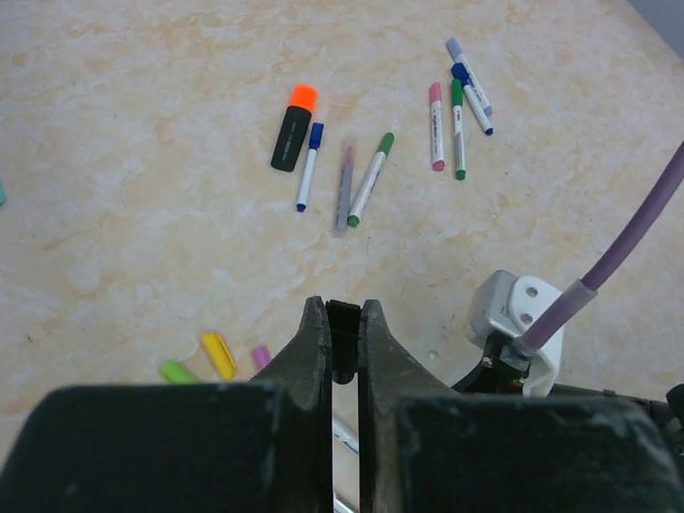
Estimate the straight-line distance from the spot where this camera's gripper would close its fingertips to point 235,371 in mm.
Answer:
230

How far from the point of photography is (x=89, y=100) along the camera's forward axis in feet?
1.380

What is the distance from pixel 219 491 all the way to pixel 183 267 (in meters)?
0.368

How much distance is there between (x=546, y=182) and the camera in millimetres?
482

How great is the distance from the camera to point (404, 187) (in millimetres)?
445

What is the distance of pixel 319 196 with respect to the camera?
42.3 cm

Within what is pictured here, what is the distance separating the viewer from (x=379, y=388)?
75 millimetres

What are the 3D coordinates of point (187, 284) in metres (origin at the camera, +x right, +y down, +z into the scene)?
(-0.141, 0.024, 0.366)

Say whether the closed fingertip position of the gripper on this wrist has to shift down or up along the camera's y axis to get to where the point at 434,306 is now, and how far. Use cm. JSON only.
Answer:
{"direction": "down", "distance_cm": 2.8}

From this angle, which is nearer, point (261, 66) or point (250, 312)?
point (250, 312)

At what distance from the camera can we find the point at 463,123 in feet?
1.625

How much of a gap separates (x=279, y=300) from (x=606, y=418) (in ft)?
1.157

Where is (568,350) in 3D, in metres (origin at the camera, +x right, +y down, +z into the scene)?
(0.215, 0.091, 0.404)

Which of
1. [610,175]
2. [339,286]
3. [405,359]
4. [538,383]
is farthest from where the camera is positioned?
[610,175]

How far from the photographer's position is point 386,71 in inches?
20.01

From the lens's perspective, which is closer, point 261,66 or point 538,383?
point 538,383

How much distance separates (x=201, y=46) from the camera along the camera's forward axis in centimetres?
47.4

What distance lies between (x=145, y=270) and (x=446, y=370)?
281 mm

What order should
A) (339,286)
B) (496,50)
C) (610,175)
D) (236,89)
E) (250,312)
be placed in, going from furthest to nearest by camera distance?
(496,50), (610,175), (236,89), (339,286), (250,312)

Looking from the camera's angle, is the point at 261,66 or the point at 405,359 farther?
the point at 261,66

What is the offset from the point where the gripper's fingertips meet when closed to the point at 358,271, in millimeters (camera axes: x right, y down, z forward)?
(10, -5, 250)

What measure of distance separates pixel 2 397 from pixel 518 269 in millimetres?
461

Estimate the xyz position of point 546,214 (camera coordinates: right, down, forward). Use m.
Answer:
(0.223, -0.048, 0.464)

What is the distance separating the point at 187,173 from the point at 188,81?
11.9 centimetres

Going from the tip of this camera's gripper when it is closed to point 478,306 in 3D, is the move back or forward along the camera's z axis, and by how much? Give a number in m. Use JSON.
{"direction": "forward", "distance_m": 0.075}

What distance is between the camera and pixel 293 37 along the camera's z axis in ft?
1.652

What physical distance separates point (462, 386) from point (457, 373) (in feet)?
0.222
